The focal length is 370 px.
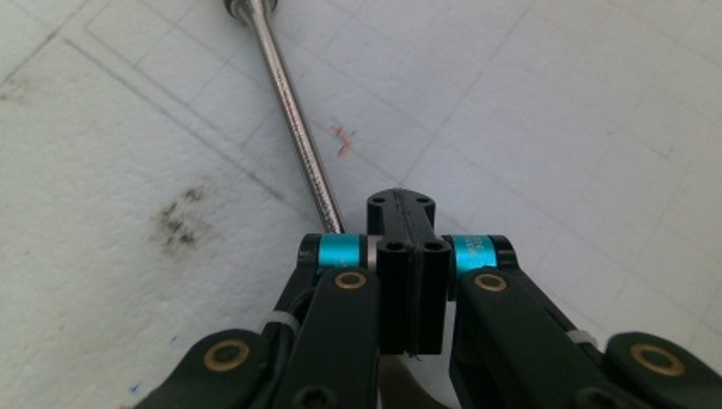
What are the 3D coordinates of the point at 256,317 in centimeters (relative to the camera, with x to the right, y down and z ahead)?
(-3.0, 3.3, 10.6)

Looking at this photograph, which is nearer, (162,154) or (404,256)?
(404,256)

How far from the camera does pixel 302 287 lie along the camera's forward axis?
0.245 ft

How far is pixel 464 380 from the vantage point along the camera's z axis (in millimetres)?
69

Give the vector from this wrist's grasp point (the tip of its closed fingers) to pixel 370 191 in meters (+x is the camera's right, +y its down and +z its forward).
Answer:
(-0.007, -0.011, 0.001)

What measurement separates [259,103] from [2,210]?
84 millimetres

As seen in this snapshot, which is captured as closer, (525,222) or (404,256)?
(404,256)

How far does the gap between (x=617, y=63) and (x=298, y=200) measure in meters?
0.12

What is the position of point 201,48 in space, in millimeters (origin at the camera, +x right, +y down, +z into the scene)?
(-54, -52, 123)

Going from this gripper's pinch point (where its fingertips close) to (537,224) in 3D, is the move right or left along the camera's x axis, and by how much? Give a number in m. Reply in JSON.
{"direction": "right", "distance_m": 0.044}

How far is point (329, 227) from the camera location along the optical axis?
0.346 feet

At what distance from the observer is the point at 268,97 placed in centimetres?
12.0

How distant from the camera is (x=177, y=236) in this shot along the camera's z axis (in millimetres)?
110

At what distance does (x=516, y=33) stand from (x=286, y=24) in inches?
3.10

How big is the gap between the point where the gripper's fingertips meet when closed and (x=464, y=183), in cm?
2.6

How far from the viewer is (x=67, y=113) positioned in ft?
0.39

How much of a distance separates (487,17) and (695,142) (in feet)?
0.26

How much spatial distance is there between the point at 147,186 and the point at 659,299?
158 millimetres

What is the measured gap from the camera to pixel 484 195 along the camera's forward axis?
0.11 m

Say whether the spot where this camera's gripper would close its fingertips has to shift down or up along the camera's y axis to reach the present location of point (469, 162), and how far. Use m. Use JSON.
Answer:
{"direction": "up", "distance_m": 0.021}

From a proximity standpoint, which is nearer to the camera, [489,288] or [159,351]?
[489,288]

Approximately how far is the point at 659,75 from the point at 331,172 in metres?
0.12

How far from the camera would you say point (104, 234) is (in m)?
0.11

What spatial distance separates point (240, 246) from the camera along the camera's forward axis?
110 mm

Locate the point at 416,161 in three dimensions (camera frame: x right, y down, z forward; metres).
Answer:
(0.017, -0.014, 0.116)
